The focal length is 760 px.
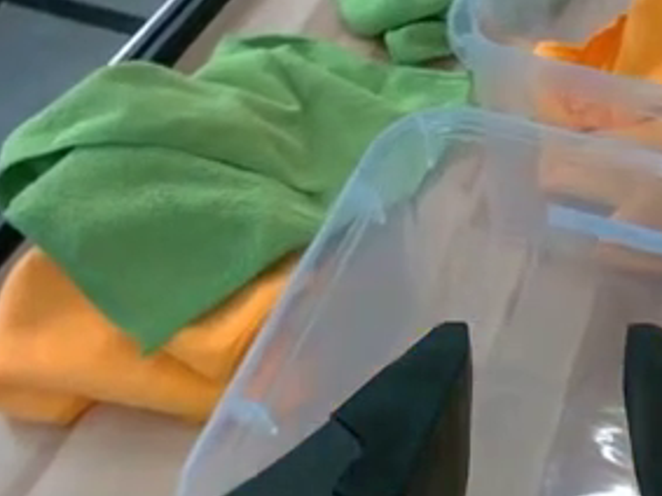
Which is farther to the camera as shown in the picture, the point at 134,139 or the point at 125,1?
the point at 125,1

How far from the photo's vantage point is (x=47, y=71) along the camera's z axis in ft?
6.384

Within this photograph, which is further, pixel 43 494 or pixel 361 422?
pixel 43 494

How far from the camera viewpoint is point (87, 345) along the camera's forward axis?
378 mm

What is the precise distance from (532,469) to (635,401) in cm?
27.2

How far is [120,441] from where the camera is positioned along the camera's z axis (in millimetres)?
389

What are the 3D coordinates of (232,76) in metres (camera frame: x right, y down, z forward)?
(-0.056, -0.103, 0.472)

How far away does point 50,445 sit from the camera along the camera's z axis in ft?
1.292

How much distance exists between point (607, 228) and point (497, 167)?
0.050 m

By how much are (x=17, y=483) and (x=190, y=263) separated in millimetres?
130

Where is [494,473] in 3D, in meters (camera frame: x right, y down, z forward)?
(0.076, 0.105, 0.347)

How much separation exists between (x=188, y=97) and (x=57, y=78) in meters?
1.650

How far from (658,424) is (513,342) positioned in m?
0.308

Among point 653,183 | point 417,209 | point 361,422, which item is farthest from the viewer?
point 417,209

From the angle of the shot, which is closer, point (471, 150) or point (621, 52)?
point (471, 150)

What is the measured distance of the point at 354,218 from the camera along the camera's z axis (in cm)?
27.1

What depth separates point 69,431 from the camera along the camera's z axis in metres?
0.396

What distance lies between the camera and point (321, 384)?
0.883 ft

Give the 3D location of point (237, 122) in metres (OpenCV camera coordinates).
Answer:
(-0.046, -0.065, 0.406)

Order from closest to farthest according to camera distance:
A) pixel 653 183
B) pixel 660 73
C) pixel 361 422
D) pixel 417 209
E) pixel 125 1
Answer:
pixel 361 422 < pixel 653 183 < pixel 417 209 < pixel 660 73 < pixel 125 1

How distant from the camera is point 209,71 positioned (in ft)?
1.549

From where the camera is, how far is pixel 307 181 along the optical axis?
430 millimetres

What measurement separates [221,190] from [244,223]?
0.067 ft
